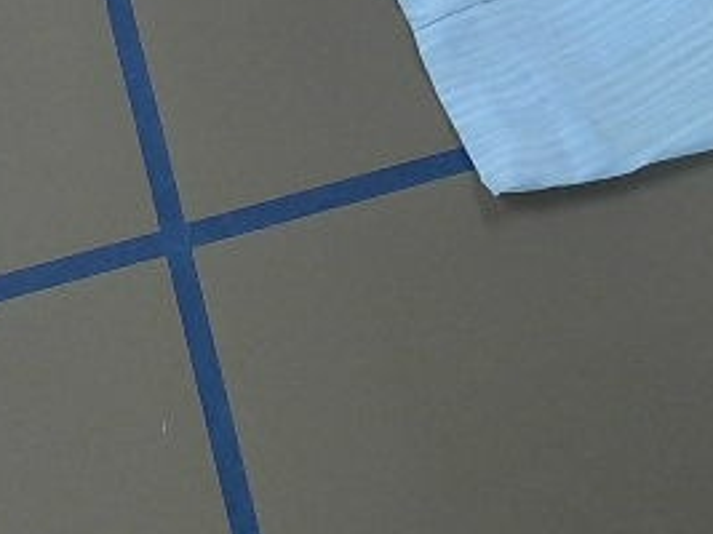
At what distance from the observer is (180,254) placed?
0.48 meters

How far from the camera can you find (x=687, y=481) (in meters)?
0.45

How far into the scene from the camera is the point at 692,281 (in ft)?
1.52

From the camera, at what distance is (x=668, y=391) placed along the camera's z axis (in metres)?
0.46

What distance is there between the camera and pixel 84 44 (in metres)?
0.49

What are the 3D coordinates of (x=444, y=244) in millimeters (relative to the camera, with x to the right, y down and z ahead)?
(33, -9, 471)

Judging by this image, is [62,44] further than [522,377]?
Yes

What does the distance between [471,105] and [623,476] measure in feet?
0.49

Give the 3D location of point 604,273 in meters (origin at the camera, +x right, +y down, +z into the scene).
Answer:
(0.093, 0.002, 0.466)

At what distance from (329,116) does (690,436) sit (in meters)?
0.18

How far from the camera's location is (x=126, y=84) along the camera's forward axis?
19.28 inches

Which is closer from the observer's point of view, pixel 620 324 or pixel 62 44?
pixel 620 324

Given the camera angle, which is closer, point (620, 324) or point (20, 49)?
point (620, 324)

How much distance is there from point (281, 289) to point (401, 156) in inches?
2.72

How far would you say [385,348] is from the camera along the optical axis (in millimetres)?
465

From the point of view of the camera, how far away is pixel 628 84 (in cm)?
47.7

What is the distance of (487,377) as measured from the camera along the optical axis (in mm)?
461

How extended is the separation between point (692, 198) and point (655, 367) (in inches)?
2.58

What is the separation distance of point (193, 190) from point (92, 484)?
116 millimetres

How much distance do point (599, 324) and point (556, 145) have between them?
0.07m

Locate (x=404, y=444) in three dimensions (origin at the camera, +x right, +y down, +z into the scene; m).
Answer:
(0.018, 0.064, 0.459)
